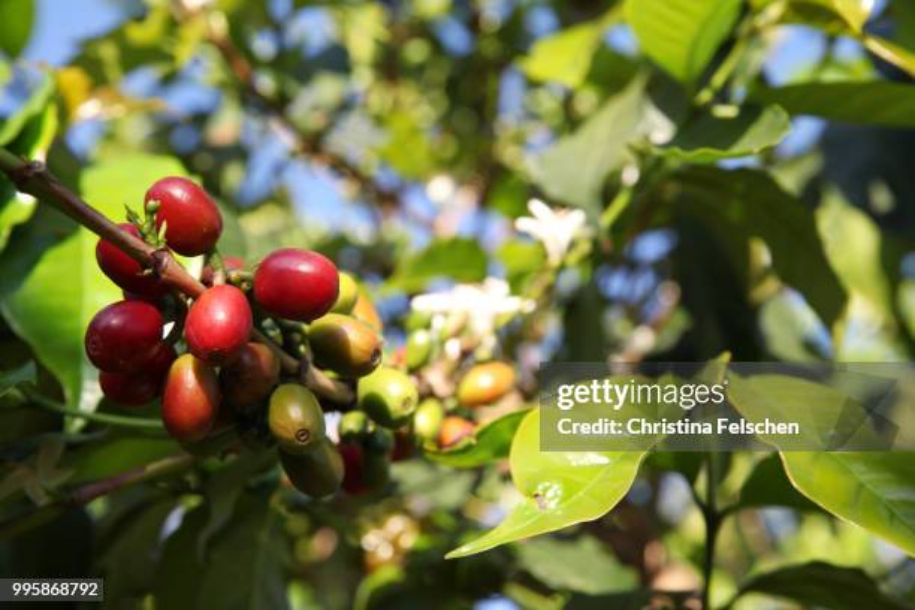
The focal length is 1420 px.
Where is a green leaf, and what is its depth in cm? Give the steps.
Location: (556, 488)
Endpoints: (447, 555), (642, 452)
Span in the image = sqrt((642 - 447)**2 + (555 - 452)**2) = 221 px
Actual span ~ 3.9 cm
Distance from the camera = focal length * actual span / span in the image = 1420 * 3.9 / 221 = 25.1 cm
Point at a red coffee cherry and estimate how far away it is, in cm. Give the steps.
Location: (190, 399)
Endpoints: (187, 441), (193, 356)
Span in the image = sqrt((193 - 187)**2 + (441 - 356)**2) = 85 px
Actual span ~ 1.4 cm
Distance from the camera = focal length * actual span / span in the image = 1420 * 1.4 / 85 = 23.4 cm
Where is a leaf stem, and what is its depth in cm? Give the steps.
Location: (93, 416)
Endpoints: (23, 392), (163, 429)
Span in the image = sqrt((163 - 23)**2 + (429 - 392)**2) = 145 px
Actual span ~ 2.9 cm
Distance from the camera = focal length * actual span / span in the image = 1420 * 2.9 / 145 = 28.4 cm
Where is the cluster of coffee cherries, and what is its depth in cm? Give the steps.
Location: (247, 367)
Endpoints: (97, 247), (393, 444)
Span in the image = sqrt((393 - 97)**2 + (444 - 247)**2) = 356 px
Actual span ~ 6.2 cm
Distance from the camera = focal length * actual span / span in the image = 1420 * 6.2 / 356 = 24.7 cm
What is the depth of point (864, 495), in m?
0.253
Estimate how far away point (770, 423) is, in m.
0.264
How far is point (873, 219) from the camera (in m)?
0.426
